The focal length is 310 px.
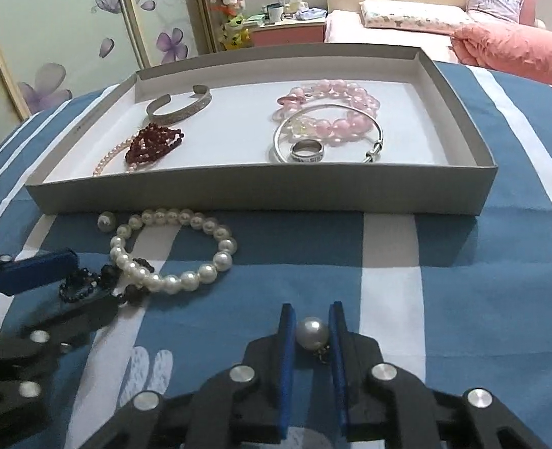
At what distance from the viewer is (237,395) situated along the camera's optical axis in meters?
0.069

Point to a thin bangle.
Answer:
(329, 137)

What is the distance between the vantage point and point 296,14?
5.382 ft

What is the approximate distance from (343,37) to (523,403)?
5.137ft

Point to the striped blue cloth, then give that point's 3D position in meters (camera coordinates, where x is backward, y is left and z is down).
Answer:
[543, 287], at (-0.110, -0.131, 0.030)

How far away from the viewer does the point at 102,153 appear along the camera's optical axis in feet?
0.853

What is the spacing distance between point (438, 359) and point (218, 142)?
0.201 m

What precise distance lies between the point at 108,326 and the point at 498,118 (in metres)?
0.326

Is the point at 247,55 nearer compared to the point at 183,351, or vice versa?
the point at 183,351

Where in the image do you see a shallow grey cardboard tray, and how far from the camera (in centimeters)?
[263,198], 16.1 centimeters

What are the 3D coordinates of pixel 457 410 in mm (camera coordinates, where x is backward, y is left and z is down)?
(-58, -44, 46)

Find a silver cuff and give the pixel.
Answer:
[179,107]

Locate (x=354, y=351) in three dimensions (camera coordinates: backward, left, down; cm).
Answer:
(-8.4, -2.2, 3.7)

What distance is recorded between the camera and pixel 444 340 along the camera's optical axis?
108 millimetres

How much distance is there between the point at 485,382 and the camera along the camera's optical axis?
0.092 metres

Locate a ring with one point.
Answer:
(307, 151)

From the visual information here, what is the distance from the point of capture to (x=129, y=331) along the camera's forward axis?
136 millimetres

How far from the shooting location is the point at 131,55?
1289mm

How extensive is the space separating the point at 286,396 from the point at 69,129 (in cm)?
42.7

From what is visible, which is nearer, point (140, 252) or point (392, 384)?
point (392, 384)

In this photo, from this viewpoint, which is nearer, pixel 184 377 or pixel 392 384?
pixel 392 384

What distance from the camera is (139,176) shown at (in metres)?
0.161
